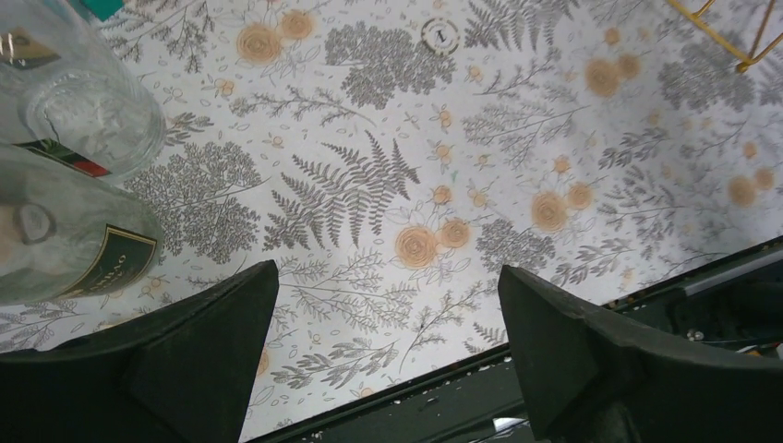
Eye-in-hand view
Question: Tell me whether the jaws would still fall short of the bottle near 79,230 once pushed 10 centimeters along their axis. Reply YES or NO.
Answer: NO

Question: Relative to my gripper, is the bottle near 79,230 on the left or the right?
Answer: left

